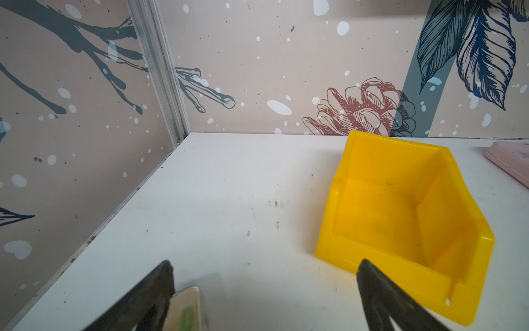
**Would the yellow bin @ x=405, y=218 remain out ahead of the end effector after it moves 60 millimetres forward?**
yes

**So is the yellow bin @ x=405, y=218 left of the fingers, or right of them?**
right

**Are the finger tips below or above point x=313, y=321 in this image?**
above

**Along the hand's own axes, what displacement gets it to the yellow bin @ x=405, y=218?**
right by 193 millimetres, down by 88 millimetres, forward by 127 millimetres

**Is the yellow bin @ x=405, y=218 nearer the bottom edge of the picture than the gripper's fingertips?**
no

